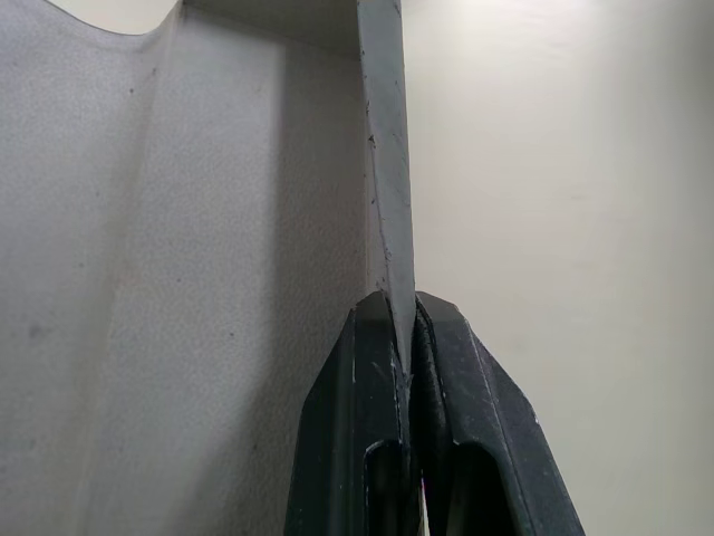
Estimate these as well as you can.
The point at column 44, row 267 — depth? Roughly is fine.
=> 9 centimeters.
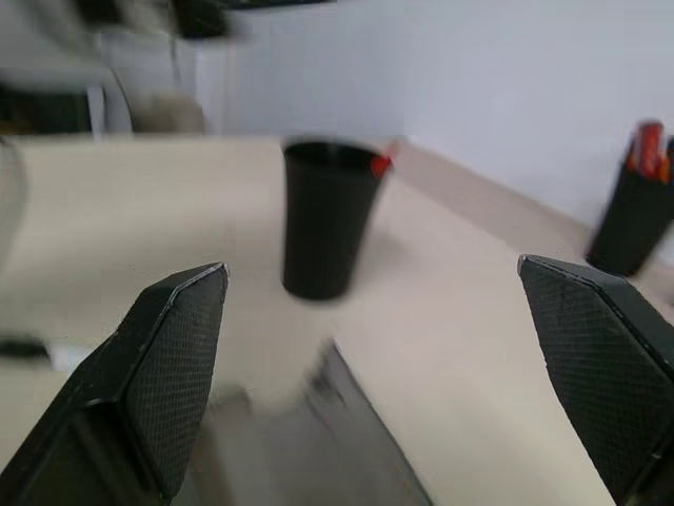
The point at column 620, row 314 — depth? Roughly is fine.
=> 7 centimeters.
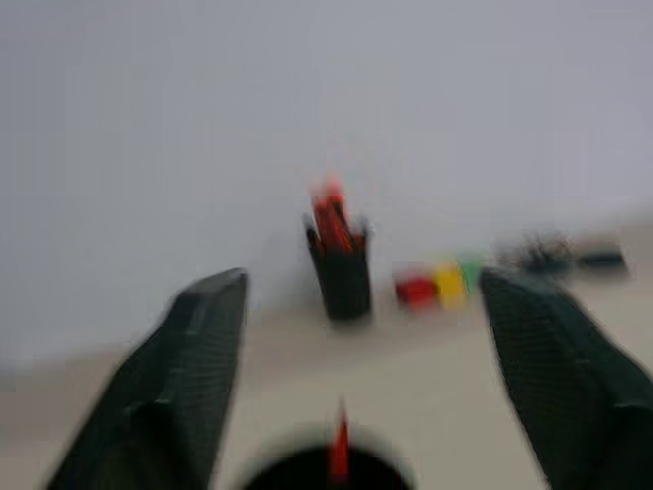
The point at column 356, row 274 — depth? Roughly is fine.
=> 52 centimeters.
